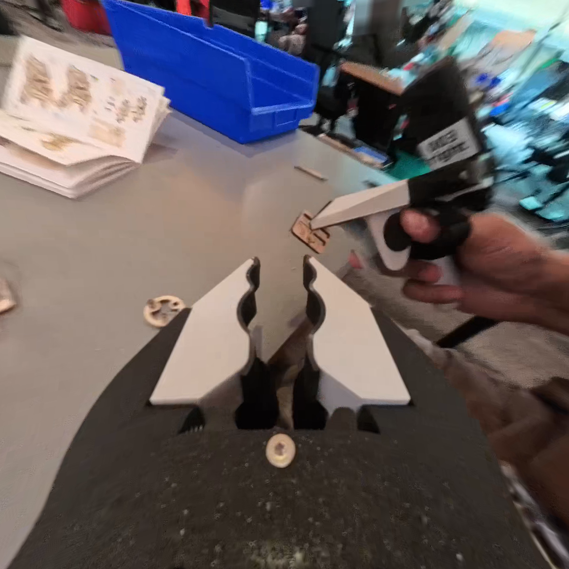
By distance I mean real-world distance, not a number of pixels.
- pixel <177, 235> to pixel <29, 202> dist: 12 cm
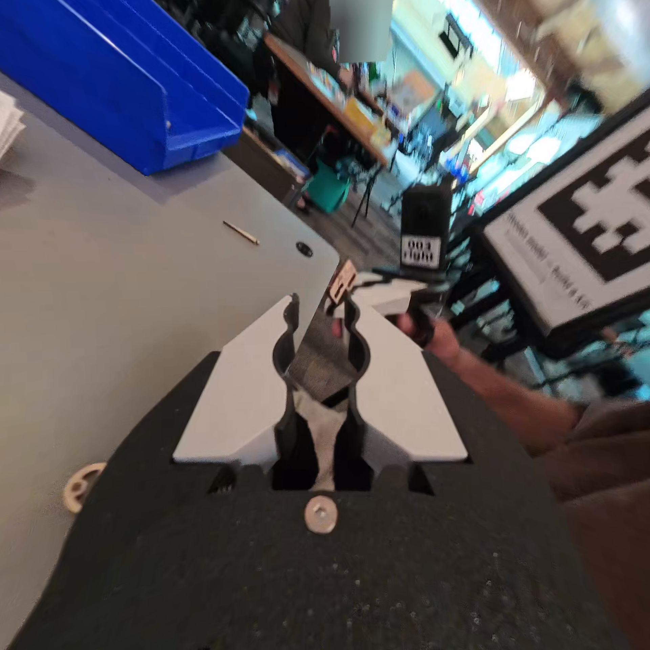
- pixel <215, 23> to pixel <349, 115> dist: 108 cm
